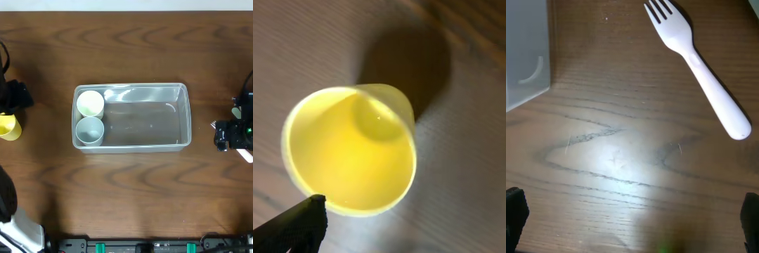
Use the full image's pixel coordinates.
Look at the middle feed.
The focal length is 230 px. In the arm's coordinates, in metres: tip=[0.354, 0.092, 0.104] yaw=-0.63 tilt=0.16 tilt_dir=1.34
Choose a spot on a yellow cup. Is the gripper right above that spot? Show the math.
Yellow cup: at (353, 151)
Where the gripper would land: (422, 124)
Offset right in the image: about -0.054 m
Offset up in the image: about -0.014 m
Image right, in the arm's axes = (cos(yaw), sin(yaw)) = (cos(-0.63), sin(-0.63)) = (0.808, -0.589)
Image up, in the arm's axes = (-sin(yaw), cos(yaw)) = (0.589, 0.808)
Move = offset right * image right + offset up * image up = -0.054 * (0.808, -0.589) + (-0.014) * (0.589, 0.808) = (-0.052, 0.020) m
New position = tip + move = (0.354, 0.092) + (-0.052, 0.020) = (0.302, 0.112) m
Length of the move = sqrt((-0.052)^2 + 0.020^2) = 0.056 m
Lined up (within 0.02 m)? 0.056 >= 0.02, so no
